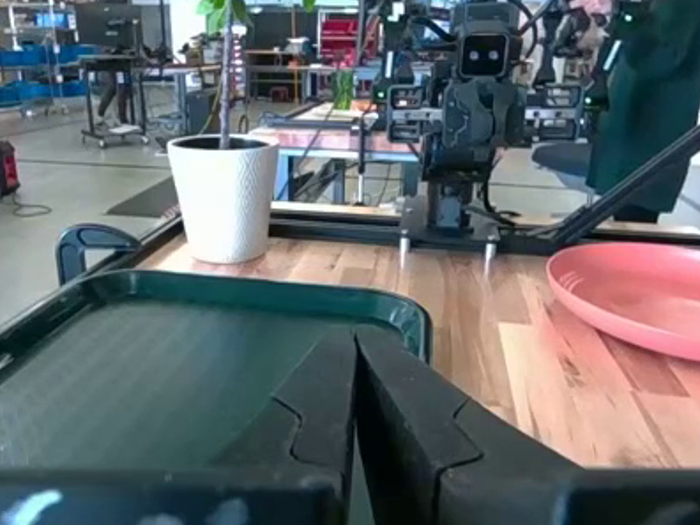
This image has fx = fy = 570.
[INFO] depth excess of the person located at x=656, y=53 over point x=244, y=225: 1.11 m
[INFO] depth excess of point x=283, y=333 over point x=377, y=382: 0.44 m
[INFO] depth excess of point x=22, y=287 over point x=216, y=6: 2.16 m
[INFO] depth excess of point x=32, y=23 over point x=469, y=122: 4.50 m
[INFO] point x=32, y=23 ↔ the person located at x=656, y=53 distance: 5.31 m
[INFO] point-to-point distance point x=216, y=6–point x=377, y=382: 0.63 m
